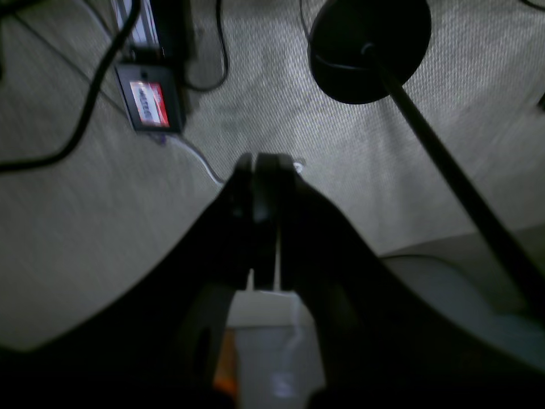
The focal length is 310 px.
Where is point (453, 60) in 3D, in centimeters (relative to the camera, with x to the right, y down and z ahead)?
(29.9, -23.7, 51.3)

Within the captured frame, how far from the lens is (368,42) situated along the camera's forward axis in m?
0.490

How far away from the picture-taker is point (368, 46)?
492mm

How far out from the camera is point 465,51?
50.3cm

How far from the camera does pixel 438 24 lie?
0.471 meters

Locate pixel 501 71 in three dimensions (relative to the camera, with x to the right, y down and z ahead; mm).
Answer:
(392, -227, 533)

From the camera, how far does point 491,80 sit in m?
0.544

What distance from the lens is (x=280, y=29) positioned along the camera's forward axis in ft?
1.566

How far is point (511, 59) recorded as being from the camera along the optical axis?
0.519 m

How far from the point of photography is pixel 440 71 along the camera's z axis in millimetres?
525

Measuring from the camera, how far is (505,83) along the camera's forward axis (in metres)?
0.549

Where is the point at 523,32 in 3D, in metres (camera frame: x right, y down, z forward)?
(0.396, -0.271, 0.488)
